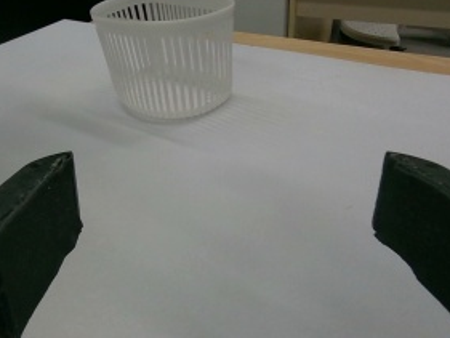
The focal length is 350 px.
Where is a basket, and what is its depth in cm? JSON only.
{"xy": [164, 28], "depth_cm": 27.4}
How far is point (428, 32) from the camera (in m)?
1.798
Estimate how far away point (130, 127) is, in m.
0.330
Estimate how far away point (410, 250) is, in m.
0.085
